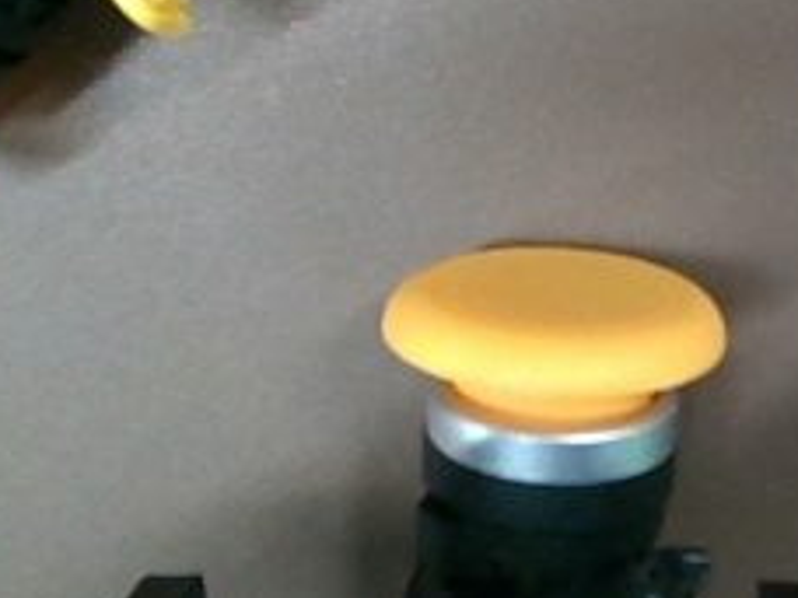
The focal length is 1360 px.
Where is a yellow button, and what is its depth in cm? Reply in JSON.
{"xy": [551, 337], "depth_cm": 14.5}
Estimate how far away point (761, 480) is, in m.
0.175
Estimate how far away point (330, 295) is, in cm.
17.5
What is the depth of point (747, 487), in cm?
17.5
